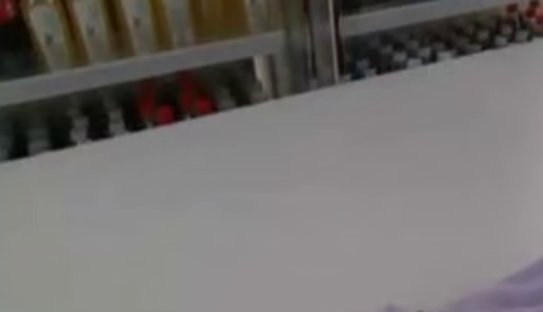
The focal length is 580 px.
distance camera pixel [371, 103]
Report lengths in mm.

It's roughly 602 millimeters from the lens.

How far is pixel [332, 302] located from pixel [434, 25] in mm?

They're about 1304 millimeters apart.

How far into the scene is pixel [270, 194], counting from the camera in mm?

Its depth is about 464 millimeters.

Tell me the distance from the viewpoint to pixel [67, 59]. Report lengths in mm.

It's 1044 millimeters away.

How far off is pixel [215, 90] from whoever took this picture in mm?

Roughly 1289 millimeters from the viewpoint.

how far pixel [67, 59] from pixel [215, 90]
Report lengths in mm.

My estimate is 333 millimeters.

